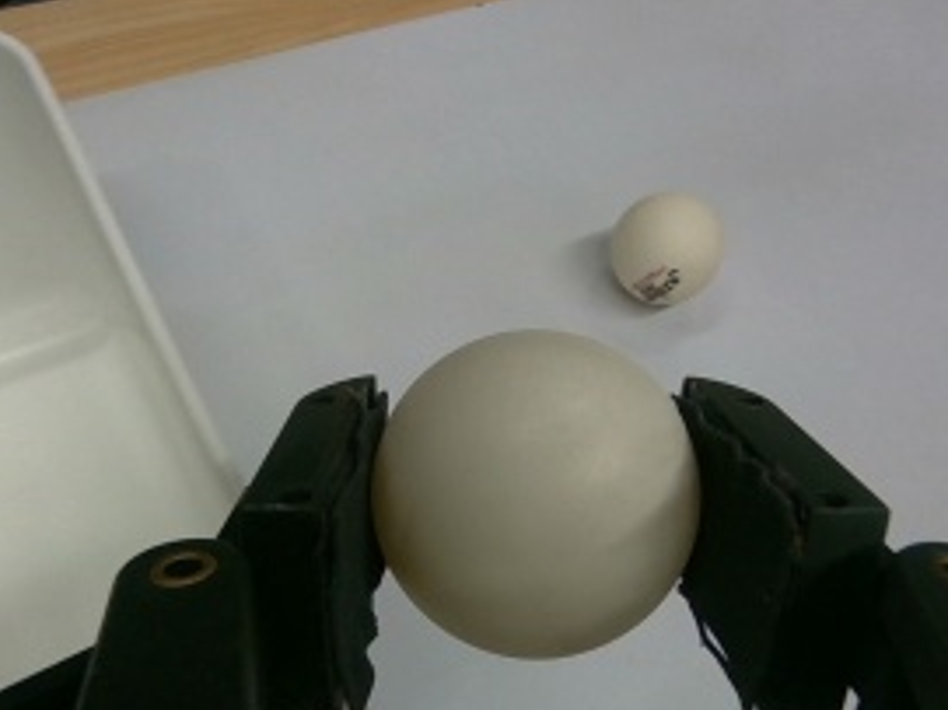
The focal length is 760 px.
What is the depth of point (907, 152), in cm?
36.3
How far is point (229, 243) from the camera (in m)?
0.276
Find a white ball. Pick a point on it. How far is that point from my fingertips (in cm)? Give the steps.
Where the fingertips would meet: pixel (523, 467), depth ≈ 11.4 cm
White ball: pixel (666, 232), depth ≈ 26.3 cm
Forward = object depth - fingertip depth = 26.3 - 11.4 = 14.9 cm
Right of the fingertips ≈ 6.2 cm
Down from the fingertips ≈ -7.1 cm
Straight-line distance = √(forward² + right² + down²) = √(14.9² + 6.2² + (-7.1)²) = 17.6 cm
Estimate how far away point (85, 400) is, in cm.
23.6
